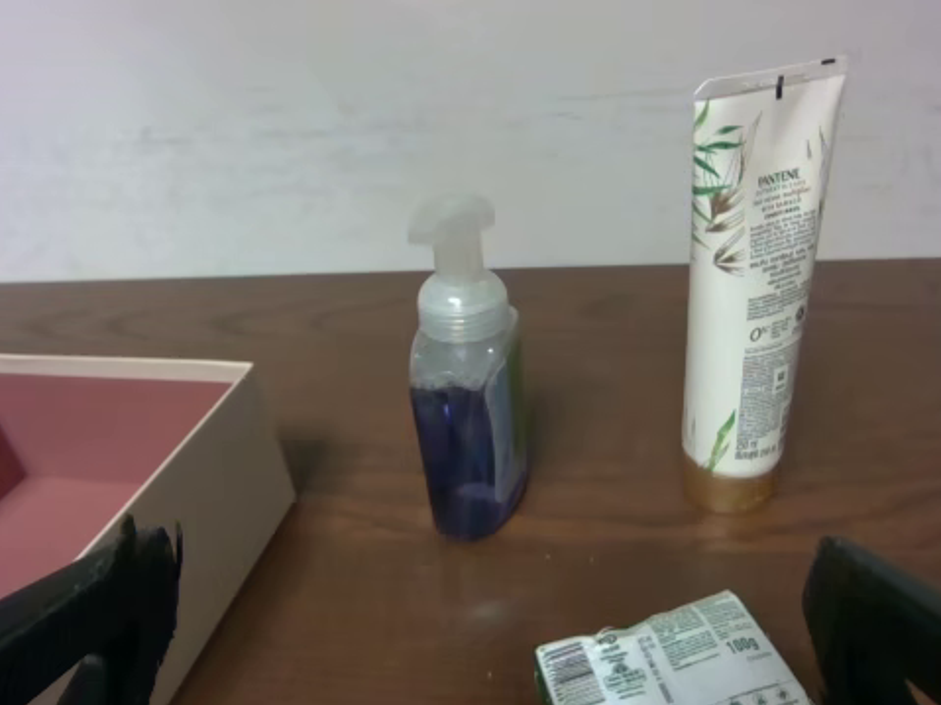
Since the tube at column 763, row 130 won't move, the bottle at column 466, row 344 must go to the right in the image to meet it.
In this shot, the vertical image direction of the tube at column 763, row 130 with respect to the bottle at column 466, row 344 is up.
